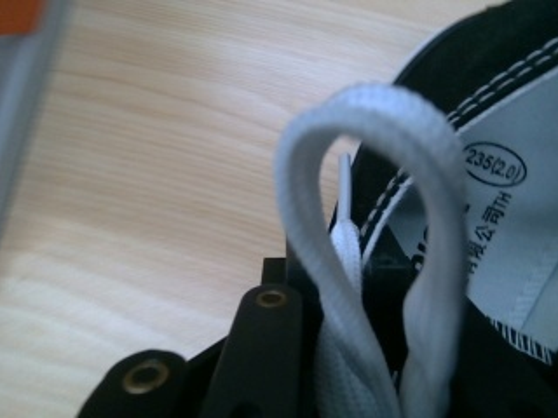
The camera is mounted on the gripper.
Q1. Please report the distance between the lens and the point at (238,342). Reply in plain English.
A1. The z-distance from the camera to the point at (238,342) is 2.4 inches.

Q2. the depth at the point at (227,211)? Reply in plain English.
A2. The point at (227,211) is at a depth of 6.5 inches.

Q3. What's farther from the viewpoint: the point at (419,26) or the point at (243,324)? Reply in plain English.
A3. Between the point at (243,324) and the point at (419,26), the one that lies farther from the camera is the point at (419,26).

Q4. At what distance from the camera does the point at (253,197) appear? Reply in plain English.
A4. The point at (253,197) sits 6.5 inches from the camera.

